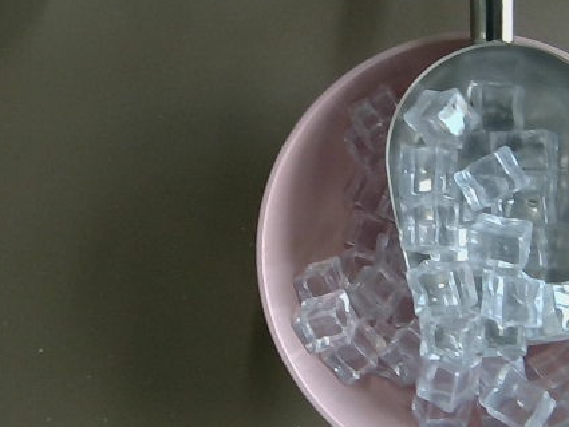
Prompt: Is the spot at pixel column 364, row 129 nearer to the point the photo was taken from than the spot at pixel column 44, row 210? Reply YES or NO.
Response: YES.

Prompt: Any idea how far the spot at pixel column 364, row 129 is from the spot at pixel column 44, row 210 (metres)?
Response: 0.20 m.

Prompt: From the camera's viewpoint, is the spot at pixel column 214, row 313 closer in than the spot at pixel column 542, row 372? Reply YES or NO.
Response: NO.

